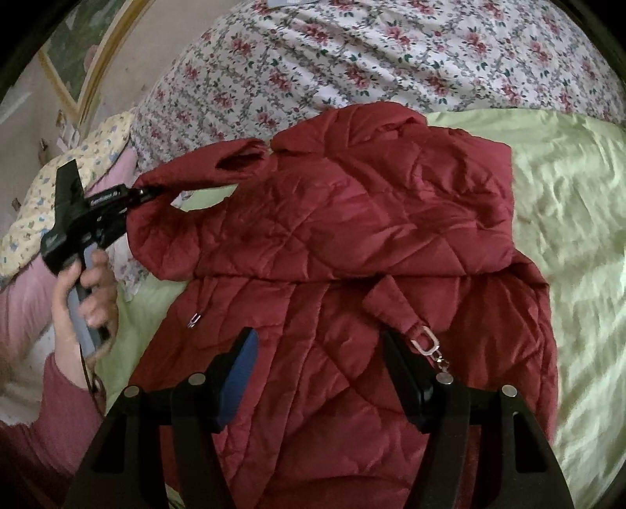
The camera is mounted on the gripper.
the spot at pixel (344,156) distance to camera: 277 millimeters
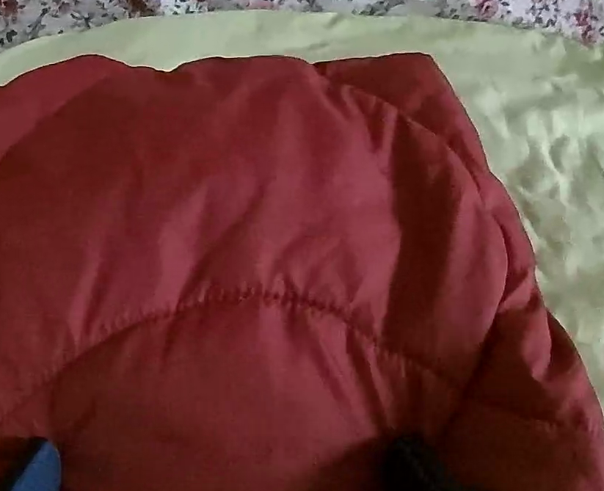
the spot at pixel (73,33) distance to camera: 400 millimeters
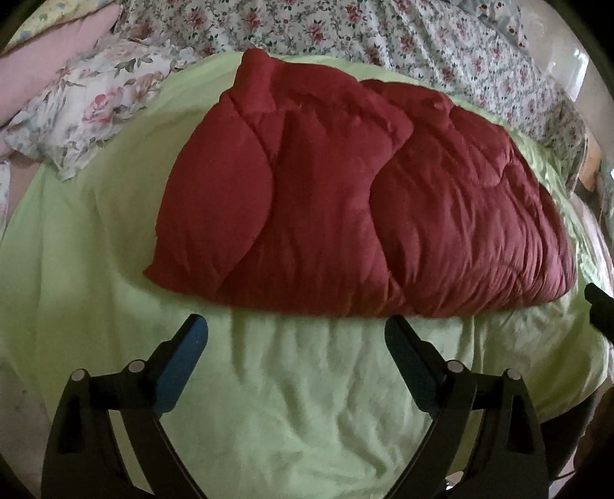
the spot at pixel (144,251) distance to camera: 193 millimeters
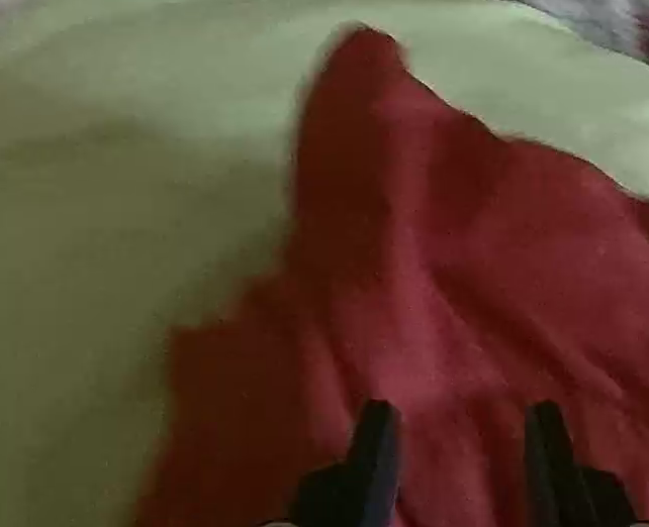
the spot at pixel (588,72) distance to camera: 445 millimeters
